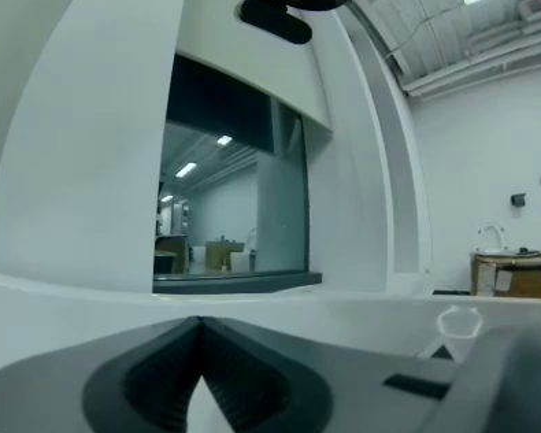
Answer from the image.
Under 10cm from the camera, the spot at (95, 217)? no
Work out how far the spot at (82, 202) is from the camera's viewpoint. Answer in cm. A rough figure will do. 17cm
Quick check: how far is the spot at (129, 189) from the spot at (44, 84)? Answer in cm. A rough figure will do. 20cm
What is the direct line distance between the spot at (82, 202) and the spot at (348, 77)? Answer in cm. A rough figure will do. 123cm
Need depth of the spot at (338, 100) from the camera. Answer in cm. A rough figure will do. 99cm
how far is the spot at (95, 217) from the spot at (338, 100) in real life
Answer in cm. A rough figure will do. 114cm
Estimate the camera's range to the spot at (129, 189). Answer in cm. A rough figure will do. 22cm
